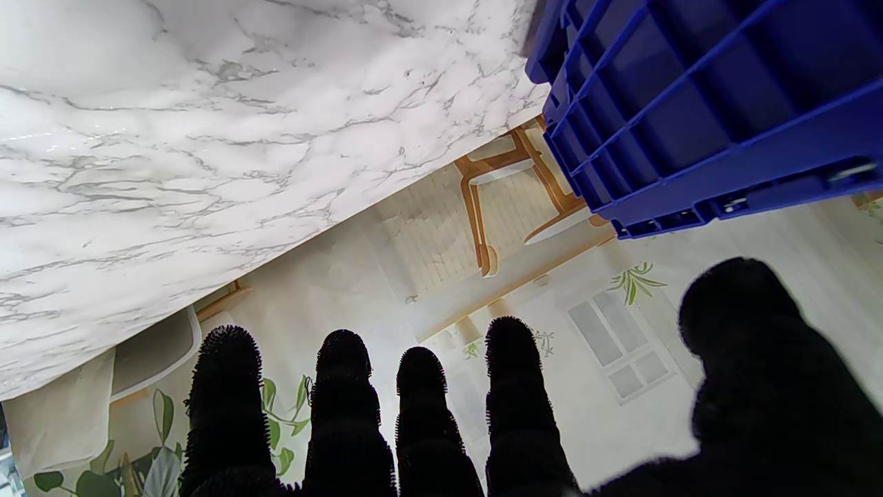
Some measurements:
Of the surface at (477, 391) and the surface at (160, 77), the surface at (160, 77) is lower.
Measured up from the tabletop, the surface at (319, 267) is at 2.7 cm.
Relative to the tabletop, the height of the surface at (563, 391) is 34.6 cm.
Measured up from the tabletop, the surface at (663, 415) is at 43.8 cm.
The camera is 11.7 cm above the tabletop.
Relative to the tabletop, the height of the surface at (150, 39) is 0.0 cm.
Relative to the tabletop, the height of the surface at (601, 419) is 40.2 cm.
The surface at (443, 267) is 10.2 cm above the tabletop.
